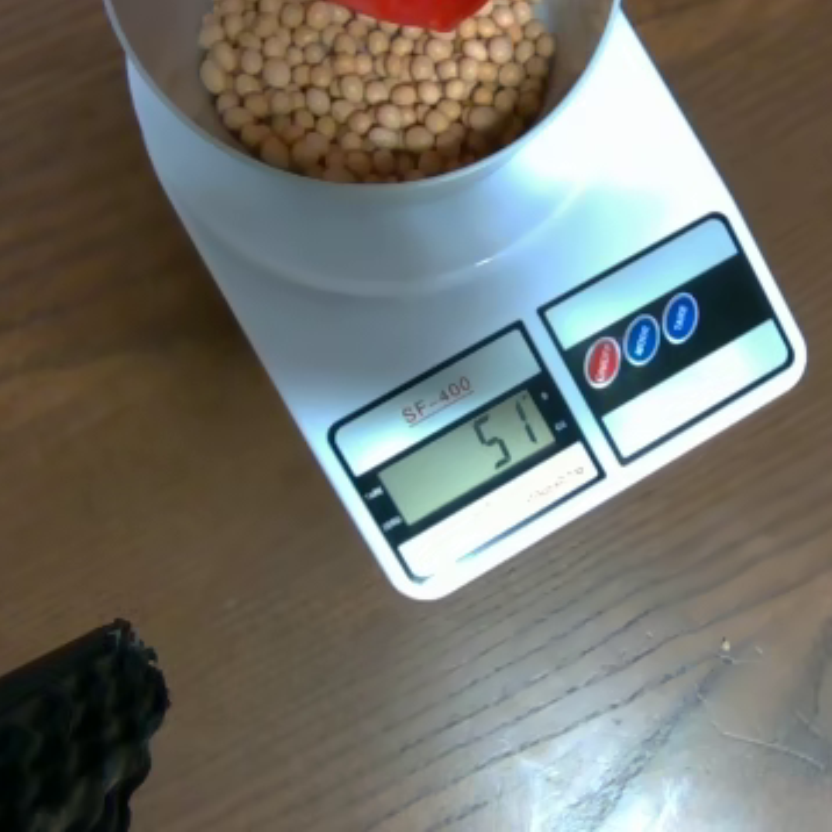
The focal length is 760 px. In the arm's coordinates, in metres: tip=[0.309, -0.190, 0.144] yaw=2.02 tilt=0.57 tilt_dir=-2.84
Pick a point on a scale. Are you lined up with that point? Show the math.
Scale: pixel (514, 317)
Where the gripper would land: (471, 575)
Error right in the image ≈ 0.012 m
Error up in the image ≈ 0.078 m
Image right, in the arm's axes = (cos(yaw), sin(yaw)) = (cos(2.02), sin(2.02)) = (-0.434, 0.901)
Image up, in the arm's axes = (-sin(yaw), cos(yaw)) = (-0.901, -0.434)
Move = error right · image right + error up · image up = 0.012 · (-0.434, 0.901) + 0.078 · (-0.901, -0.434) = (-0.075, -0.023) m
New position = tip + move = (0.309, -0.190) + (-0.075, -0.023) = (0.234, -0.213) m
Length of the move = √((-0.075)² + (-0.023)²) = 0.078 m
Lined up (within 0.02 m)? 0.078 ≥ 0.02, so no
